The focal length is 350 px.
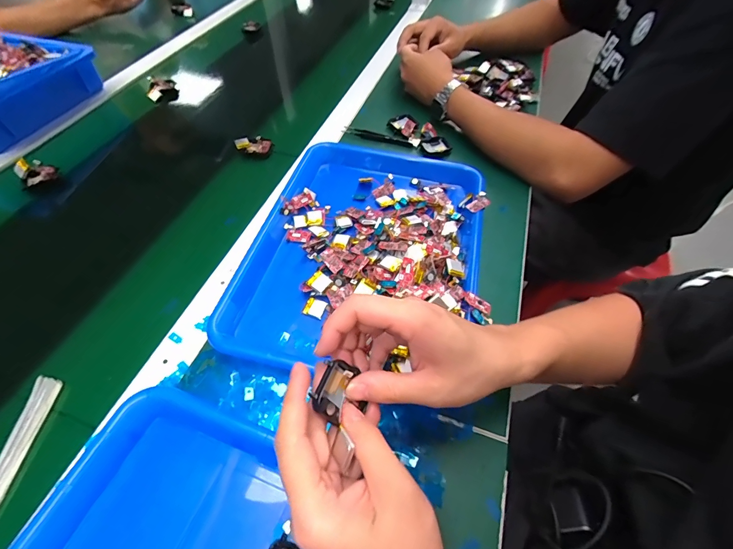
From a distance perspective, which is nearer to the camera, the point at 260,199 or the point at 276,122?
the point at 260,199

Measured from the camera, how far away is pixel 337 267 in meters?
0.386

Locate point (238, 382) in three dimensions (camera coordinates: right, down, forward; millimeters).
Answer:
(-119, 101, 327)

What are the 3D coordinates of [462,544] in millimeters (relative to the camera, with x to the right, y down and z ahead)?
(73, 206, 266)

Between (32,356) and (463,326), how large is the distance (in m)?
0.652

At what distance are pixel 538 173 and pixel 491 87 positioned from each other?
246 millimetres

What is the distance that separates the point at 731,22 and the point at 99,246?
3.099 feet

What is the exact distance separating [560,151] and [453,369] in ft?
1.230

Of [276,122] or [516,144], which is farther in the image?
[276,122]

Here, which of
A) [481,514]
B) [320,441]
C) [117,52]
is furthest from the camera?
[117,52]

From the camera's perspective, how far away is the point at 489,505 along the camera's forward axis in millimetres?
281

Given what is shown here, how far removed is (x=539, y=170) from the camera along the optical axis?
1.585 feet

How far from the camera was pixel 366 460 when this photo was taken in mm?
205

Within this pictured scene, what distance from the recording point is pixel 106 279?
62.2 centimetres

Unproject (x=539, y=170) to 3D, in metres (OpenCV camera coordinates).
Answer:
(0.239, -0.144, 0.483)

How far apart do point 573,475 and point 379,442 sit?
0.904ft

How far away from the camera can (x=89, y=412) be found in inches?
12.35

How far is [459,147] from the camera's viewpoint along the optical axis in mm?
540

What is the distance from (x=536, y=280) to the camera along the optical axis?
0.756 meters

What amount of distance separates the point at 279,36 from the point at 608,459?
4.141 ft

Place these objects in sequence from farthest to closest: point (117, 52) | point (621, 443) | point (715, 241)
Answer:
point (715, 241) > point (117, 52) > point (621, 443)

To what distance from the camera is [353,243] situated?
0.415 m
